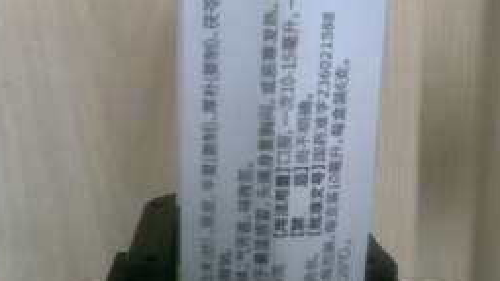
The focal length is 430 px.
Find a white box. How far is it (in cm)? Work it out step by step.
Pixel: (273, 160)
Opposite edges: (177, 197), (371, 199)
Size in pixels = √((371 - 177)² + (199 - 197)²) = 194 px
True size ≈ 3.1 cm
Depth = focal length · true size / size in pixels = 430 · 3.1 / 194 = 6.9 cm
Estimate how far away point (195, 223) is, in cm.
6.8
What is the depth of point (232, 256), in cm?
6.8
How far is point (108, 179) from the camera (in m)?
0.16
